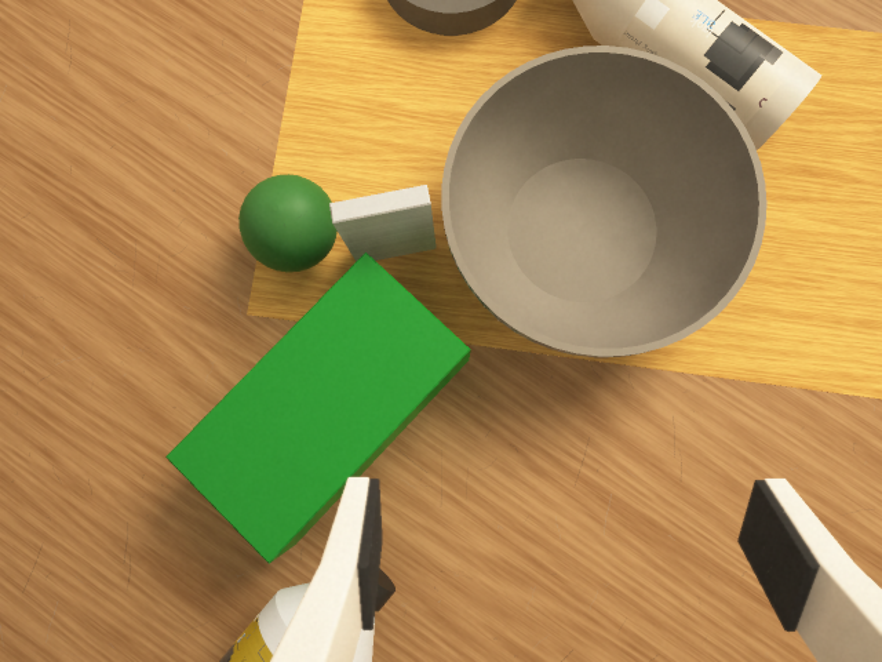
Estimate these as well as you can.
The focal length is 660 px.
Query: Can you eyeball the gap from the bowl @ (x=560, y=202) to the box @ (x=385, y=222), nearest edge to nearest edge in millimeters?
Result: 5
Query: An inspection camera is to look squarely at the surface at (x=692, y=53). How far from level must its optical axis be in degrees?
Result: 52
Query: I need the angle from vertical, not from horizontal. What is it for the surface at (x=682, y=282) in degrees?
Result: 42
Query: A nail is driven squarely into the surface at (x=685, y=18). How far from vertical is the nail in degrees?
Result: 13
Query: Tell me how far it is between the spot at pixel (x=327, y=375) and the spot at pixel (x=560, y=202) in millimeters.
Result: 182
